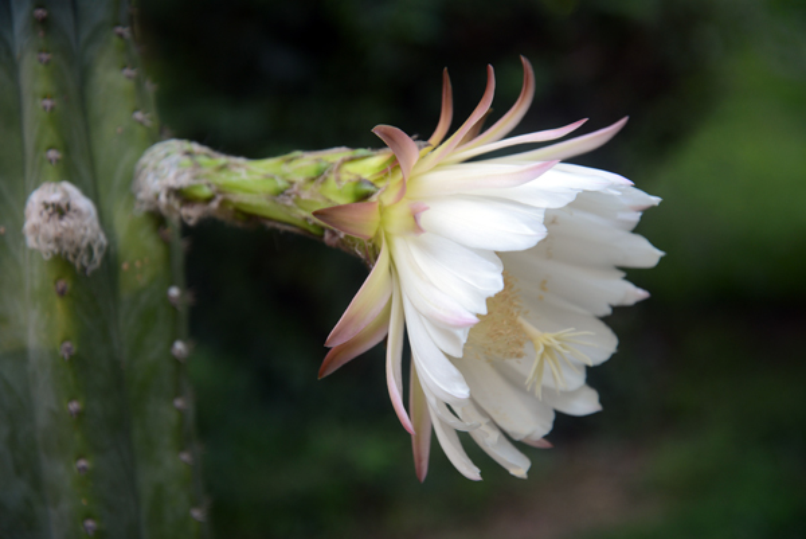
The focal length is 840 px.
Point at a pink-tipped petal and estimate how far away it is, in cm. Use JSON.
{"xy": [396, 359], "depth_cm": 26.3}
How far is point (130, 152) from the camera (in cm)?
30.8
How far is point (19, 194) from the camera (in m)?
0.294
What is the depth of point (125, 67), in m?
0.308
